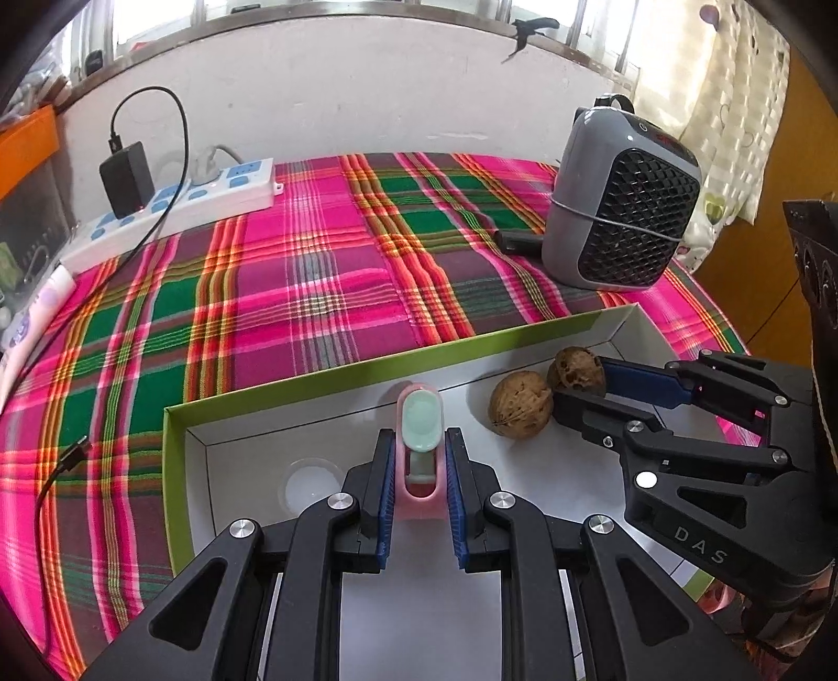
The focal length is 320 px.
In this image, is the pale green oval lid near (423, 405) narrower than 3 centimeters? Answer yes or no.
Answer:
Yes.
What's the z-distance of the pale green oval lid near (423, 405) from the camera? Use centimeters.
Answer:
Approx. 11.7 centimeters.
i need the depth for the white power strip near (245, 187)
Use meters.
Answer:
Approx. 0.217 meters.
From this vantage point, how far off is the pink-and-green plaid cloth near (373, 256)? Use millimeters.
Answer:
Approx. 206 millimeters.
